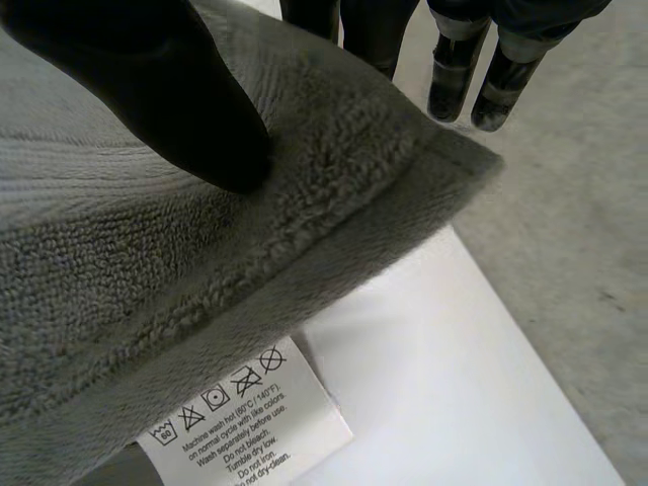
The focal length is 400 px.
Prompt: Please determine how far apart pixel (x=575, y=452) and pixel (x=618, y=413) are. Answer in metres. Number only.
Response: 0.085

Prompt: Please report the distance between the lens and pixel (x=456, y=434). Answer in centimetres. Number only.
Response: 31.1

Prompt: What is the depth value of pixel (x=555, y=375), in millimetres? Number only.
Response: 496

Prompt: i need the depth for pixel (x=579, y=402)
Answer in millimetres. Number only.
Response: 479

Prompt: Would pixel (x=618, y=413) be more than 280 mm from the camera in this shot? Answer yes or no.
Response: yes

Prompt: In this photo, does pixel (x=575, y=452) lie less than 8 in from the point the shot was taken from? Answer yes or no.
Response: no

